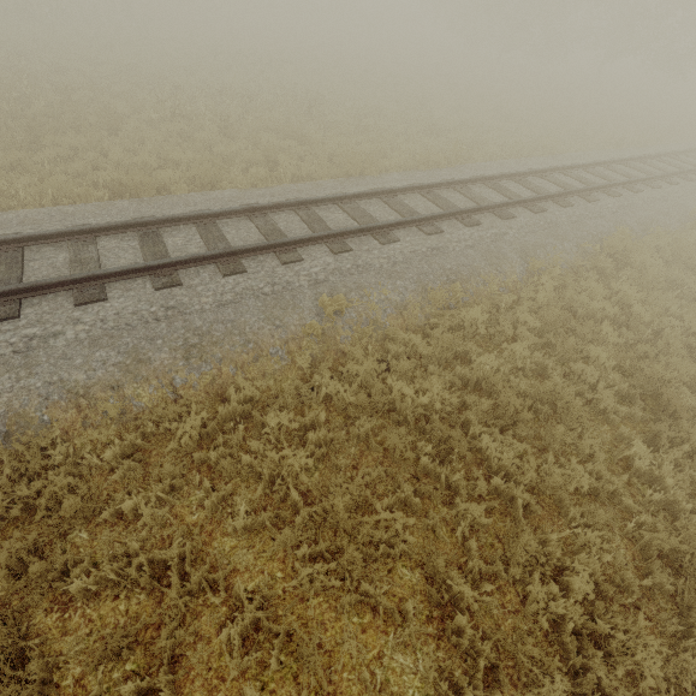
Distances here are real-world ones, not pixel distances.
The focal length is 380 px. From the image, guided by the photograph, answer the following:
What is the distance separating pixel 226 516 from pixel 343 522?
1.47 m

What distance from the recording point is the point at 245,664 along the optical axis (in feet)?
11.4

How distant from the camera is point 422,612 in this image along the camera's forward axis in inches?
160

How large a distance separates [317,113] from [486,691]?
17.7 meters

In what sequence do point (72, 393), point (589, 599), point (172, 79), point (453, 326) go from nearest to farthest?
point (589, 599) < point (72, 393) < point (453, 326) < point (172, 79)

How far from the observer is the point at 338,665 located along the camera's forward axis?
3.73m

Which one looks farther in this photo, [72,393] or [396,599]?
[72,393]

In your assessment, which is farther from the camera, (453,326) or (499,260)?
(499,260)

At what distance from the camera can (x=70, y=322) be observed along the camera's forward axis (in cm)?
565

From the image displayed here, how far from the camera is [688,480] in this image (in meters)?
5.36

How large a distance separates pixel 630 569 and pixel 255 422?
4.94 metres

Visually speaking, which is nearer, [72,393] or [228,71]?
[72,393]

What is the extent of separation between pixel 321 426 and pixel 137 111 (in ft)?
47.0

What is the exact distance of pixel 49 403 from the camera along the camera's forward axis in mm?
4926

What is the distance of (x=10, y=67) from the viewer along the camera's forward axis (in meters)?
16.1

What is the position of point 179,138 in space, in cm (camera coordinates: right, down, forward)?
(-540, -676, 1237)

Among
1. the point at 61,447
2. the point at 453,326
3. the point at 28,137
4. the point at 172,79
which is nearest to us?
the point at 61,447

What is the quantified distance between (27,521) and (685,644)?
7.04 m

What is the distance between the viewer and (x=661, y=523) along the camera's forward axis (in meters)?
4.54

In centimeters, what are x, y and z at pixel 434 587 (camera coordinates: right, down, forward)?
(95, 261, 426)

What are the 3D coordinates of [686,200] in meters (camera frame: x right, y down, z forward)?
(11.44, -5.00, 12.44)

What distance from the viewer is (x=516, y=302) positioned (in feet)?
26.5
